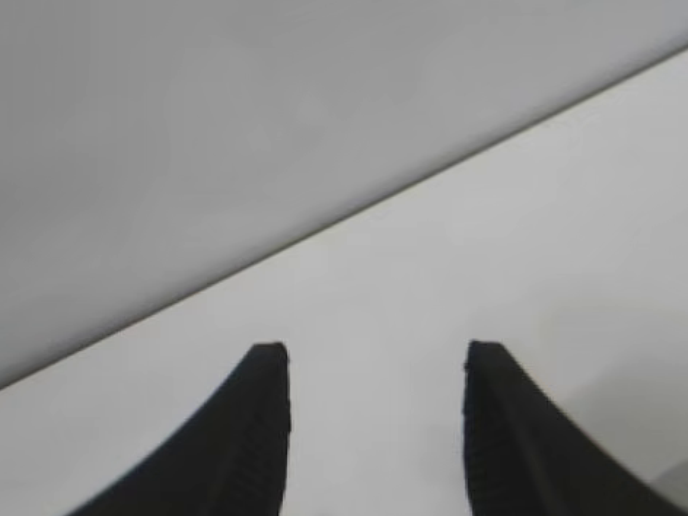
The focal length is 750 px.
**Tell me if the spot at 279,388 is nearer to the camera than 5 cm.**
nope

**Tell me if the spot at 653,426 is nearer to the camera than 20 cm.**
nope

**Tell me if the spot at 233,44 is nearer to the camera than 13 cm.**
nope

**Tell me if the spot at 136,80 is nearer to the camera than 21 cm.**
nope

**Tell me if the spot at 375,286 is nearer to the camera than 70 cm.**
yep

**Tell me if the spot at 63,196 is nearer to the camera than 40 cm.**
yep

